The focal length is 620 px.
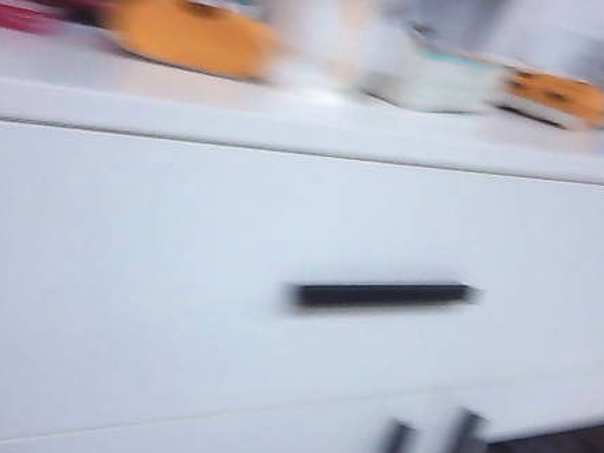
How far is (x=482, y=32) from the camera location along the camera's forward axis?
66.1 cm

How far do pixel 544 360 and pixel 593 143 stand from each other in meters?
0.19

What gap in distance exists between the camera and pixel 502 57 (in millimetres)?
656

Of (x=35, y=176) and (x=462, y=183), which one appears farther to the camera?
(x=462, y=183)

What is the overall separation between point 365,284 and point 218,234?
0.12 metres

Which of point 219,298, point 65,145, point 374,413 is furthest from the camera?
point 374,413

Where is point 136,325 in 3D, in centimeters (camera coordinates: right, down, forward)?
(-9.5, 5.7, 36.3)

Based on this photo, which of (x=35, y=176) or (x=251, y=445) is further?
(x=251, y=445)

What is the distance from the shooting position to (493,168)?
43.2cm

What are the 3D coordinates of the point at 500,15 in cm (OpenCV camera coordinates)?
(20.3, -21.6, 64.4)

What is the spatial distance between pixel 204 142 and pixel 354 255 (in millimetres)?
131

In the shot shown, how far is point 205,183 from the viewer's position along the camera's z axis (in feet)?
1.14

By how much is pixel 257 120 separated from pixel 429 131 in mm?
133

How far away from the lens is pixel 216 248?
365mm

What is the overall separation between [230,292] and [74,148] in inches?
4.94

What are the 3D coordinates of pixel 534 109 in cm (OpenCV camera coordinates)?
(21.7, -10.9, 58.2)

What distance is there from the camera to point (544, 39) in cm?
66.9

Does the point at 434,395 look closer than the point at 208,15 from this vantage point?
No

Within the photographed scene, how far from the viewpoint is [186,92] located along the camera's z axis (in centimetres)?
35.2

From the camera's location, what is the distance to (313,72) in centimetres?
41.9

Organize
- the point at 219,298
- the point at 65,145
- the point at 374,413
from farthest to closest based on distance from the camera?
the point at 374,413
the point at 219,298
the point at 65,145

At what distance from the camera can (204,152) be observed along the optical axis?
0.34 metres

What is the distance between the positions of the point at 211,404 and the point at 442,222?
0.20 metres
